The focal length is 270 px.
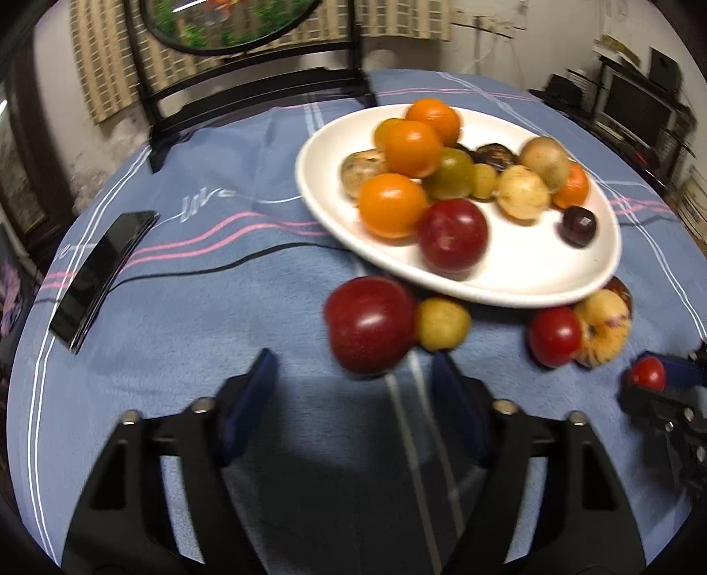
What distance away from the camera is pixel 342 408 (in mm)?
108

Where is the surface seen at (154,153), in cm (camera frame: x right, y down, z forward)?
(-28.7, -18.4, 28.3)

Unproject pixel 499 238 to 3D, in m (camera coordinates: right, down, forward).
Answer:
(0.096, -0.028, 0.159)

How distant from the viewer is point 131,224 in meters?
0.198

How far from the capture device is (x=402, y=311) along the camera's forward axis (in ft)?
0.328

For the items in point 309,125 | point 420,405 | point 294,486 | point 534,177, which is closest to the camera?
point 294,486

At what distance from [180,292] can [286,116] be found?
0.303 m

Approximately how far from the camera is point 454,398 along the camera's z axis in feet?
0.280

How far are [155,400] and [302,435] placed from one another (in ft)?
0.279

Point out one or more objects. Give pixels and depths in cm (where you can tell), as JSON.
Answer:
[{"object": "black cable", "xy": [221, 268]}, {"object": "phone", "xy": [102, 274]}, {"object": "big red plum", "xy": [369, 325], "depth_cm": 9.6}, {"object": "small yellow-green fruit", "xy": [442, 323], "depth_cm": 10.8}, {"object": "dark chair", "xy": [248, 93], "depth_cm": 32.6}]

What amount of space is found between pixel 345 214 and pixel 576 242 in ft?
0.535

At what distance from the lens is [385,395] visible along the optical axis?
0.111 meters

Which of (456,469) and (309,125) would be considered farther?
(309,125)

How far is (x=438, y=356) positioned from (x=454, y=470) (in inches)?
2.03

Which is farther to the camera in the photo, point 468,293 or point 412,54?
point 412,54

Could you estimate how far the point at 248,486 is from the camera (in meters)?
0.085

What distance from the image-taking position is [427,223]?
0.406 feet

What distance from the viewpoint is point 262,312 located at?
0.456 ft
